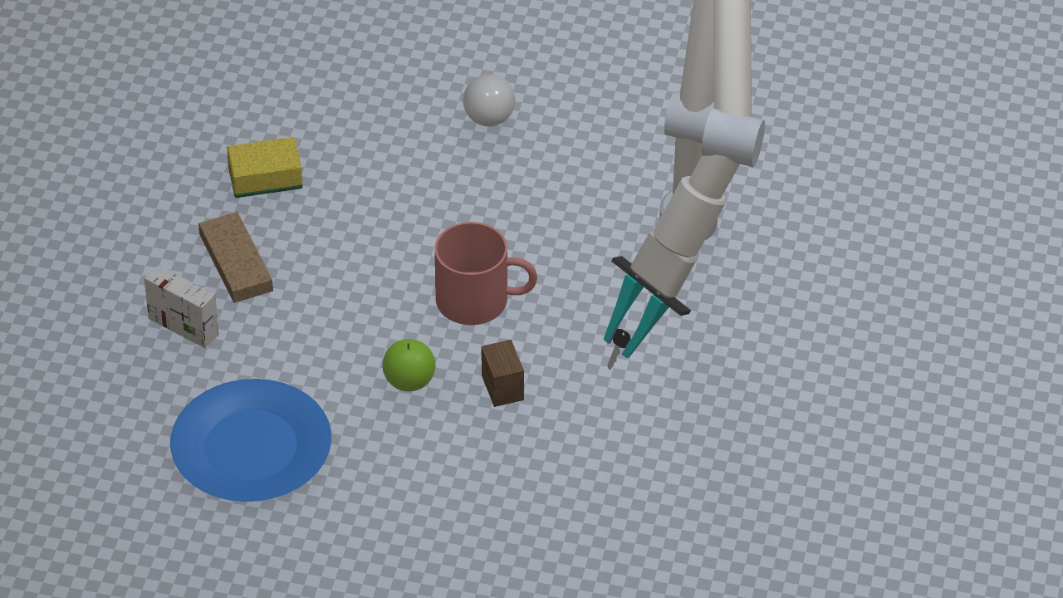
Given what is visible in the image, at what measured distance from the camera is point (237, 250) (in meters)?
4.346

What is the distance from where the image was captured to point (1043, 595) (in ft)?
13.188

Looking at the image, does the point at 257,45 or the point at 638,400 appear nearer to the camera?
the point at 638,400

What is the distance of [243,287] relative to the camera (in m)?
4.304

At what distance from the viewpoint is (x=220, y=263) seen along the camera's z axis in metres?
4.331

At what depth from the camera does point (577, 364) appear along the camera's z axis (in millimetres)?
4253

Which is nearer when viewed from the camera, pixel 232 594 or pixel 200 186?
pixel 232 594

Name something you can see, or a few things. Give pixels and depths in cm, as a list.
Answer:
- block [502,373]: 417.2 cm
- plate [251,440]: 416.3 cm

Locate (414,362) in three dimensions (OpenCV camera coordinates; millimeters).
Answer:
(-138, 75, 4182)

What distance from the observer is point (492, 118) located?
14.727ft

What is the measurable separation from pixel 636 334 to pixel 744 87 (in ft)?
1.042

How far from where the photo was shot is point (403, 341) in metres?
4.202

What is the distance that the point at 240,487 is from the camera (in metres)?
4.107

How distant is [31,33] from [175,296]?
58.3cm

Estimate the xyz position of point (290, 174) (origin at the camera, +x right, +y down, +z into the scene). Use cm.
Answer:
(-30.2, -15.6, 442.5)

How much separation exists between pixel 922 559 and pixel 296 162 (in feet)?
3.123

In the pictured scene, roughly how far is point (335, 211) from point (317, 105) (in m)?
0.191
